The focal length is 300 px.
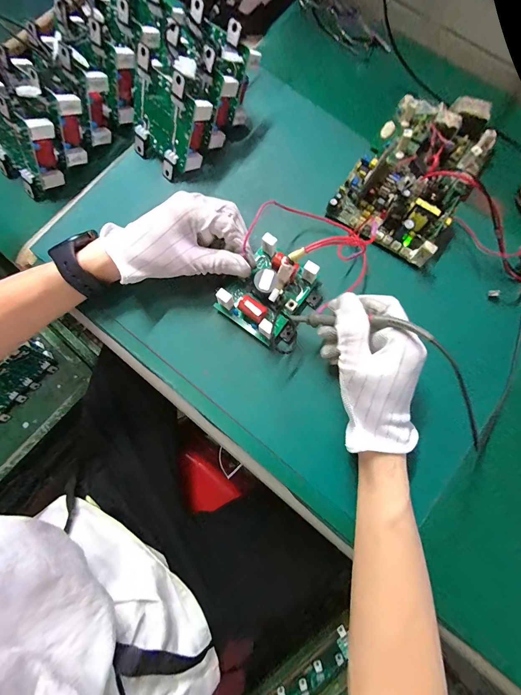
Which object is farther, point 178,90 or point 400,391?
point 178,90

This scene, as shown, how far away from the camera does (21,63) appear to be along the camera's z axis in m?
0.32

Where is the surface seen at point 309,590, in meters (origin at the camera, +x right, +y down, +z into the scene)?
(0.117, 0.579, 0.720)

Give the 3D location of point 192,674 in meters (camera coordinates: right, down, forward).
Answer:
(-0.086, 0.417, 0.385)

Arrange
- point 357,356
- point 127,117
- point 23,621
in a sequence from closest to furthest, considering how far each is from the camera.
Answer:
point 357,356, point 23,621, point 127,117

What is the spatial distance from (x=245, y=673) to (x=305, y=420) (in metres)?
0.75

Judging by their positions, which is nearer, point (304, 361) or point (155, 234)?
point (155, 234)

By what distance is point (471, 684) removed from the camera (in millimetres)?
867

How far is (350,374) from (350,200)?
21.6cm

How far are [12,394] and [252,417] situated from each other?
1.991ft

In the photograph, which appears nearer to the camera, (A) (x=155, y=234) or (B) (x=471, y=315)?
(A) (x=155, y=234)

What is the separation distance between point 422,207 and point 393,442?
9.09 inches

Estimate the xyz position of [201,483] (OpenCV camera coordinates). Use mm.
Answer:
(-115, 264, 587)

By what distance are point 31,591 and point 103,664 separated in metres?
0.12

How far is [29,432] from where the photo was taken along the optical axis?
633 mm

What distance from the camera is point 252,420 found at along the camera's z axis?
30.0 centimetres

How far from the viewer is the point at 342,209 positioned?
1.109 ft

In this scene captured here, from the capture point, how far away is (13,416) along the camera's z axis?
0.64 meters

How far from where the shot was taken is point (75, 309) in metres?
0.33

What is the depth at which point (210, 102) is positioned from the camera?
307mm

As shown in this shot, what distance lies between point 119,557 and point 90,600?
0.10 metres

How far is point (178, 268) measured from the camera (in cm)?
28.5

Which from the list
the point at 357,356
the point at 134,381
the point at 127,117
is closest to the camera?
the point at 357,356
